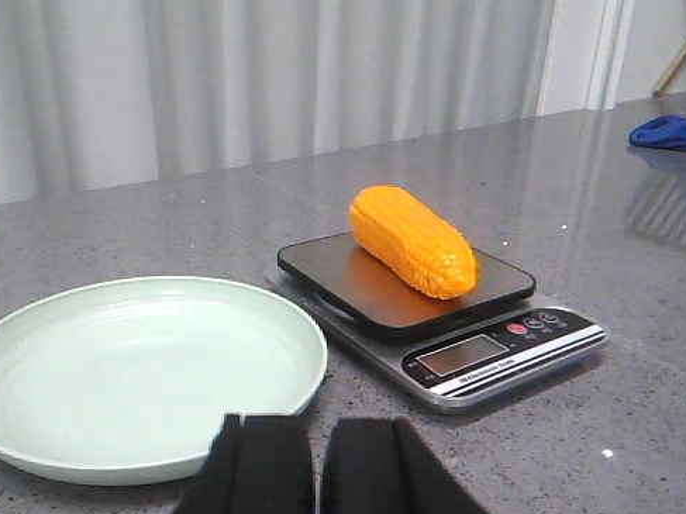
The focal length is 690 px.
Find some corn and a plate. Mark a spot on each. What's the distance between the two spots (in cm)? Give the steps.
Corn: pixel (424, 249), depth ≈ 42.1 cm
Plate: pixel (109, 383), depth ≈ 39.2 cm
Difference in the image plane ≈ 19.9 cm
Depth difference = 42.1 - 39.2 = 2.9 cm
Total distance = √(difference in the image plane² + depth difference²) = √(19.9² + 2.9²) = 20.1 cm
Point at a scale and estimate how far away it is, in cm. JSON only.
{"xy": [462, 351], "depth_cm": 40.0}
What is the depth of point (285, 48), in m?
0.83
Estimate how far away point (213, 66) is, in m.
0.78
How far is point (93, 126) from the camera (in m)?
0.73
